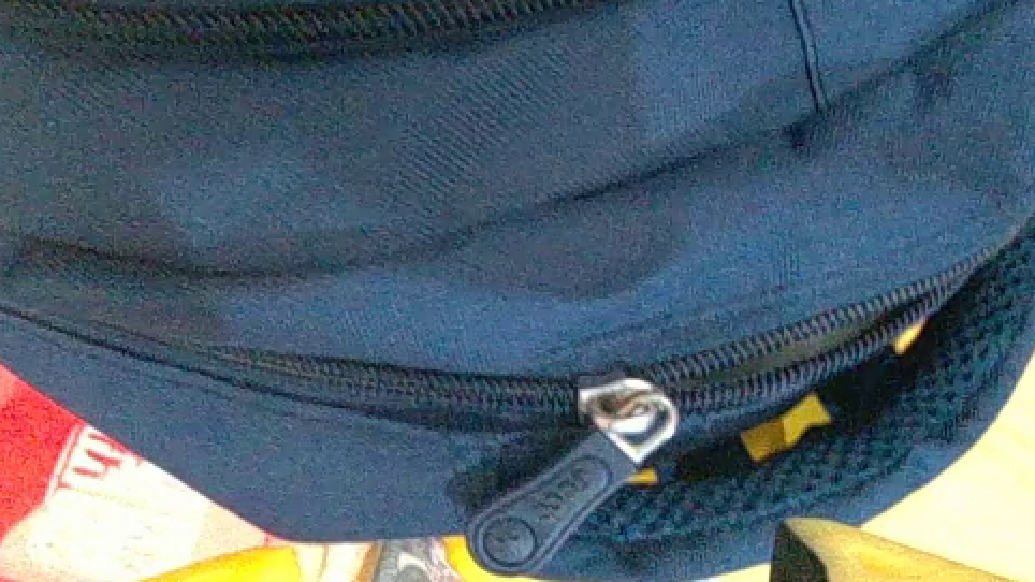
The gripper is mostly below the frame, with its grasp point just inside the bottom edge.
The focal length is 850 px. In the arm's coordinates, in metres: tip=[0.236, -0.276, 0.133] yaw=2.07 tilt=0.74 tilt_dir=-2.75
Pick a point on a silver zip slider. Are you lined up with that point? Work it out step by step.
Silver zip slider: at (527, 525)
Where the gripper would land if lowered vertically: (515, 549)
Error right in the picture ≈ 0.002 m
Error up in the picture ≈ 0.004 m
Picture right, in the arm's axes = (cos(yaw), sin(yaw)) = (cos(2.07), sin(2.07)) = (-0.479, 0.878)
Picture up, in the arm's axes = (-sin(yaw), cos(yaw)) = (-0.878, -0.479)
Move = error right · picture right + error up · picture up = 0.002 · (-0.479, 0.878) + 0.004 · (-0.878, -0.479) = (-0.004, 0.000) m
New position = tip + move = (0.236, -0.276) + (-0.004, 0.000) = (0.232, -0.276) m
Distance to move = √((-0.004)² + 0.000²) = 0.004 m
Lined up (within 0.02 m)? 0.004 < 0.02, so yes
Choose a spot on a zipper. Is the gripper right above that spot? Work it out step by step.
Zipper: at (269, 31)
Where the gripper would land if lowered vertically: (515, 549)
Error right in the picture ≈ -0.031 m
Error up in the picture ≈ 0.060 m
Picture right, in the arm's axes = (cos(yaw), sin(yaw)) = (cos(2.07), sin(2.07)) = (-0.479, 0.878)
Picture up, in the arm's axes = (-sin(yaw), cos(yaw)) = (-0.878, -0.479)
Move = error right · picture right + error up · picture up = -0.031 · (-0.479, 0.878) + 0.060 · (-0.878, -0.479) = (-0.038, -0.056) m
New position = tip + move = (0.236, -0.276) + (-0.038, -0.056) = (0.198, -0.332) m
Distance to move = √((-0.038)² + (-0.056)²) = 0.068 m
Lined up (within 0.02 m)? 0.068 ≥ 0.02, so no
